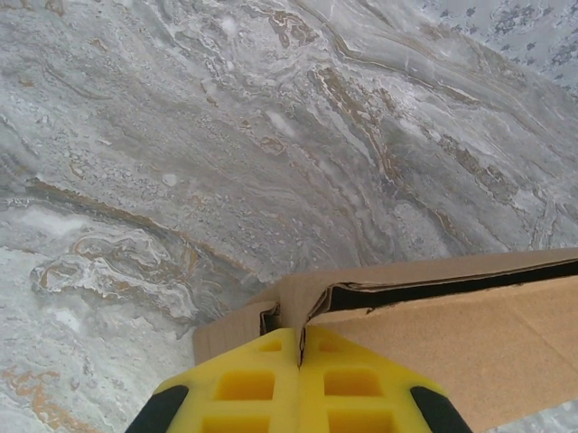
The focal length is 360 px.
### Tell me how far it is between pixel (508, 308) and pixel (91, 195). [inches] Leave out the unit.
10.0

### Tell me how far into the scene pixel (295, 234) sits, measured from the camera. [inches] Leave out the unit.
11.7

### distance camera pixel (508, 308)
[inches] Leave out the unit.
5.2

### Please report the distance between the lens and pixel (91, 195). [inches] Leave out the unit.
9.7

### quick q: pixel (472, 317) under 3 in from the cam? (Y/N)
N

